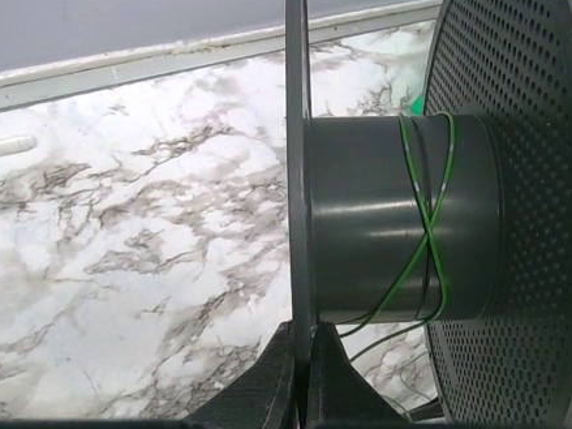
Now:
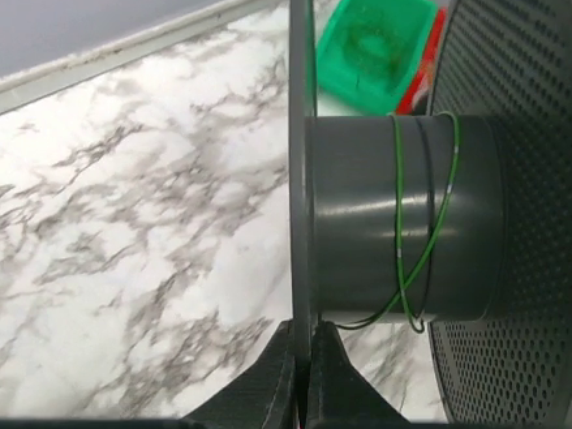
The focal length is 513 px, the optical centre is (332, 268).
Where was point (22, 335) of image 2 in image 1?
[60, 323]
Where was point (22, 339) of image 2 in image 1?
[59, 327]
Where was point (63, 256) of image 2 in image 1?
[119, 249]
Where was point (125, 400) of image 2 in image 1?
[144, 414]
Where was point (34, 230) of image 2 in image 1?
[98, 215]
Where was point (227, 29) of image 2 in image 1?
[341, 44]
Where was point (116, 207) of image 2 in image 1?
[184, 209]
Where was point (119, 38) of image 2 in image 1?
[230, 33]
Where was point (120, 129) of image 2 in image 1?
[207, 128]
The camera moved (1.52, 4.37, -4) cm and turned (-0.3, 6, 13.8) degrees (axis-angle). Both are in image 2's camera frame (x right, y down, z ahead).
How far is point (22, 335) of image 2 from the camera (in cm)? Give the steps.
Match in image 1: (60, 323)
Lens distortion: small
With the camera's turn undone = (60, 323) rotated by (0.3, -6, -13.8) degrees = (10, 398)
Parallax in y = 398 - 335 = 63 px
Pixels from centre = 398 - 268 = 130 px
Depth = (focal length * move down - pixels from centre * move ahead) / parallax = (513 * 4.37 - 130 * (-4)) / 63 = (2241.81 - (-520)) / 63 = 2761.81 / 63 = 43.8 cm
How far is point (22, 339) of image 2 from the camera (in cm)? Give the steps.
Match in image 1: (59, 327)
Lens distortion: small
With the camera's turn undone = (59, 327) rotated by (0.3, -6, -13.8) degrees = (10, 402)
Parallax in y = 402 - 339 = 63 px
Pixels from centre = 402 - 268 = 134 px
Depth = (focal length * move down - pixels from centre * move ahead) / parallax = (513 * 4.37 - 134 * (-4)) / 63 = (2241.81 - (-536)) / 63 = 2777.81 / 63 = 44.1 cm
